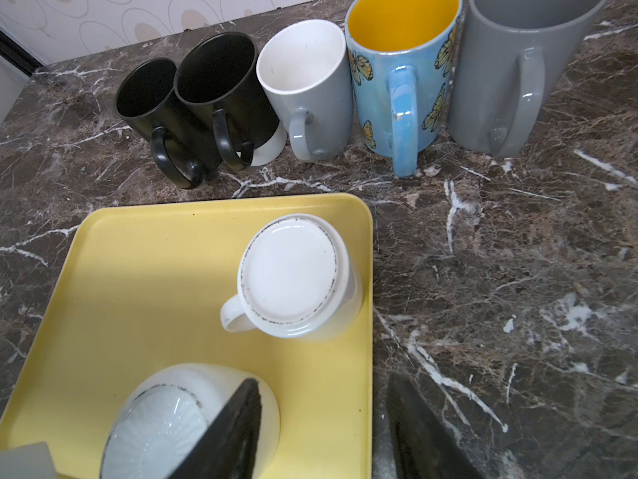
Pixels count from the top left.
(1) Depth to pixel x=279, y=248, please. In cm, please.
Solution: about 18.9cm
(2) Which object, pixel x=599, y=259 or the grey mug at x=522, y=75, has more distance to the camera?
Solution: pixel x=599, y=259
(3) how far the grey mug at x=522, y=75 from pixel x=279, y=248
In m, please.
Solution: about 0.192m
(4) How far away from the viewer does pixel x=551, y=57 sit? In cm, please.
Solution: about 17.0cm
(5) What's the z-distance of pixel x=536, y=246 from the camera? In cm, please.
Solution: about 22.2cm
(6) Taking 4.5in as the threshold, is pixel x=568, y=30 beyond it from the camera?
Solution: yes
